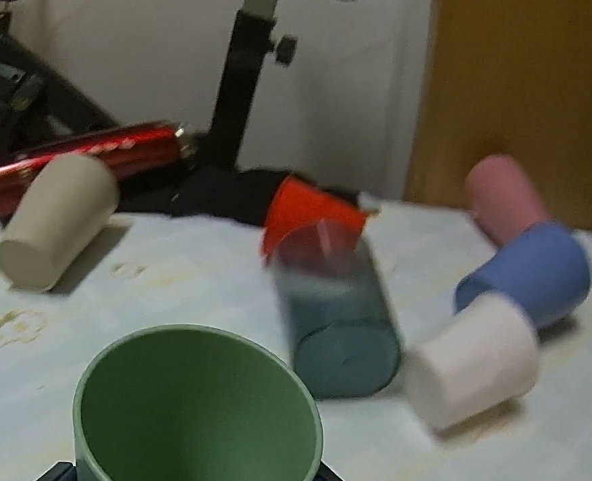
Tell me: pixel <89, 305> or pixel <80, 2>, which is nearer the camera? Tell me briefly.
From the camera's viewpoint, the closer of pixel <89, 305> and pixel <80, 2> is pixel <89, 305>.
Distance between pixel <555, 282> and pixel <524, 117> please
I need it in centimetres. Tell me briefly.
The distance separating pixel <555, 282> and pixel <524, 117> is roughly 22.3 centimetres.
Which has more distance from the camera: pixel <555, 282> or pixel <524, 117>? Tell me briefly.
Of pixel <524, 117> and pixel <555, 282>, the one sitting further away is pixel <524, 117>.
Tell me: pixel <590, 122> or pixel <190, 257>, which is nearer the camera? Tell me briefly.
In the depth comparison of pixel <590, 122> and pixel <190, 257>, the closer one is pixel <190, 257>.
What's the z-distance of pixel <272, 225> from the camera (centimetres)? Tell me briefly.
In this image, the depth of pixel <272, 225> is roughly 35.0 centimetres.
